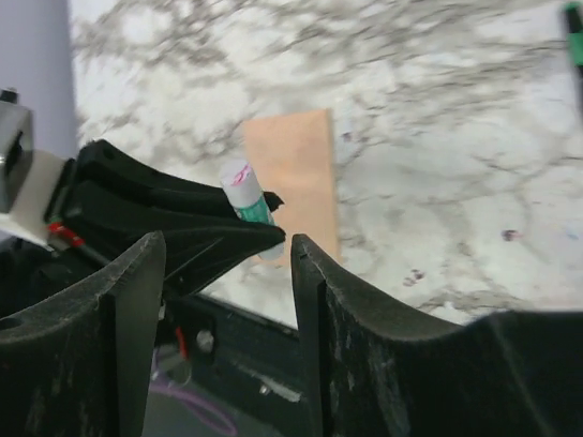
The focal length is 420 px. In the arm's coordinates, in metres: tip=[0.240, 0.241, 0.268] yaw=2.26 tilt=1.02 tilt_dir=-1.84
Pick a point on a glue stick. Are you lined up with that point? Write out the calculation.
Glue stick: at (241, 186)
Spot straight below the gripper: (454, 188)
Offset right in the image ≈ -0.050 m
Offset up in the image ≈ 0.014 m
Image right, in the arm's axes = (cos(yaw), sin(yaw)) = (cos(2.26), sin(2.26)) = (-0.636, 0.772)
Image up, in the arm's axes = (-sin(yaw), cos(yaw)) = (-0.772, -0.636)
Move = offset right * image right + offset up * image up = -0.050 * (-0.636, 0.772) + 0.014 * (-0.772, -0.636) = (0.021, -0.048) m
New position = tip + move = (0.240, 0.241) + (0.021, -0.048) = (0.261, 0.193) m
Length of the move = sqrt(0.021^2 + (-0.048)^2) = 0.052 m
Lined up (within 0.02 m)? 0.052 >= 0.02, so no
